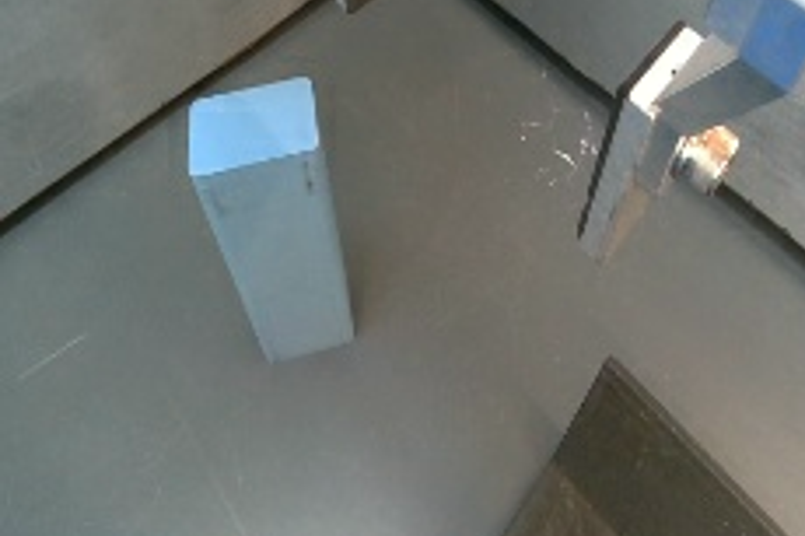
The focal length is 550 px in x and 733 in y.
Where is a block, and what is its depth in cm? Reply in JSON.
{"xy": [260, 176], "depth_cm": 17.5}
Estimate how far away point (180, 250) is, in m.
0.274
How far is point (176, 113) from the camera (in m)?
0.318
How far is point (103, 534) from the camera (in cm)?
21.3
